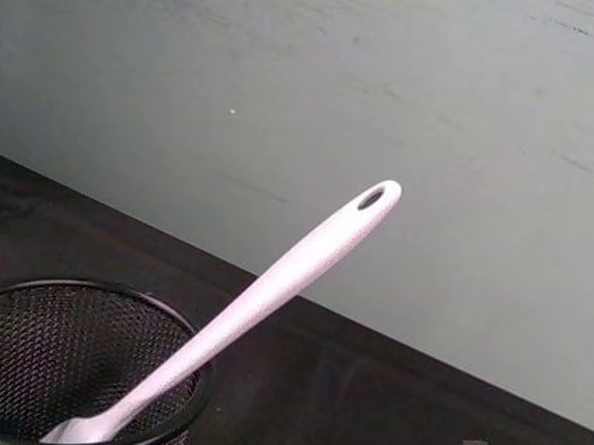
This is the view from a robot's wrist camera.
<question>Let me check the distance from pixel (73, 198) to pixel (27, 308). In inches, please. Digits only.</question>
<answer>11.3</answer>
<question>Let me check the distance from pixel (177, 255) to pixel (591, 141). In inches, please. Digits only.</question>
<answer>18.5</answer>
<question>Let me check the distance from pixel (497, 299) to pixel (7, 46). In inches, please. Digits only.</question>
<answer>30.5</answer>
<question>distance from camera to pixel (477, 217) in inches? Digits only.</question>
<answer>26.5</answer>
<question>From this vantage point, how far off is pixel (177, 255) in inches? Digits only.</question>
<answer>17.6</answer>
